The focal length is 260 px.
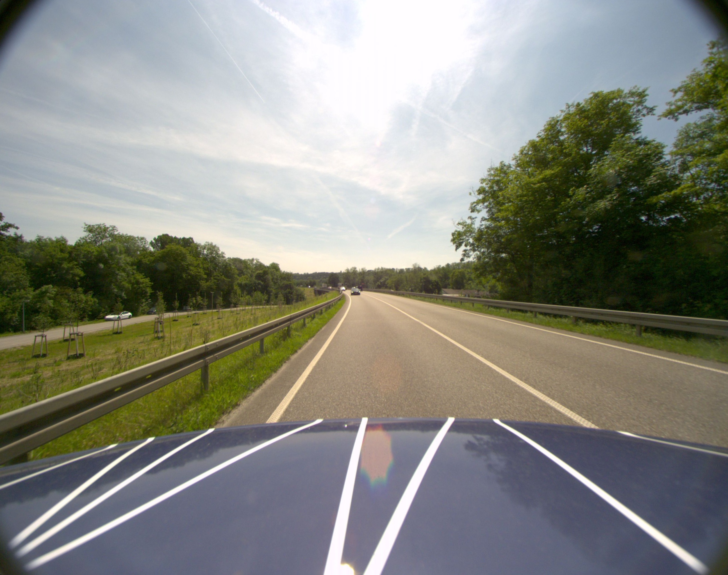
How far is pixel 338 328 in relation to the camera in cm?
1060

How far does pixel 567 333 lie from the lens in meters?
8.16

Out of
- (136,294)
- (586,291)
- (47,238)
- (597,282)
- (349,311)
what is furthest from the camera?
(136,294)

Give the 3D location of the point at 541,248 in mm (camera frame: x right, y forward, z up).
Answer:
(10574, 15390, 2508)

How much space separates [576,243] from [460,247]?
31.6ft

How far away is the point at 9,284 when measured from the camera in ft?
109

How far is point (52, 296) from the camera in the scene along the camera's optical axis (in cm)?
3424

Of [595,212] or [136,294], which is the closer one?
[595,212]

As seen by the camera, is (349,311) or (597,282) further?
(349,311)

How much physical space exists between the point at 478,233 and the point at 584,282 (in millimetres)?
11845

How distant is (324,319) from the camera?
12.3 m

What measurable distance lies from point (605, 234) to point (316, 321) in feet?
42.8

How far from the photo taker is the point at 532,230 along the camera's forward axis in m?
15.1

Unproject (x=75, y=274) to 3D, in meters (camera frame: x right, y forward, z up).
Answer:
(-46.31, 40.77, 2.49)

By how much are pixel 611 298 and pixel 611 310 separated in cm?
46

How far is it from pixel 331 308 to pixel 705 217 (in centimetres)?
1681

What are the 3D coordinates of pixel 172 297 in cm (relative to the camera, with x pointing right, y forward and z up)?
(-5071, 6707, -189)

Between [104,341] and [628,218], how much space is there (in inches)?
1697

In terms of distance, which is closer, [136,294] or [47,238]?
[47,238]

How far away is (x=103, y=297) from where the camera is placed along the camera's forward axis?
4488cm

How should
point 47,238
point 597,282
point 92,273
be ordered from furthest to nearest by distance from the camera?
point 92,273, point 47,238, point 597,282

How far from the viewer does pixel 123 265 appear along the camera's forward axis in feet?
154

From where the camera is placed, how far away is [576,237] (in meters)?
13.3
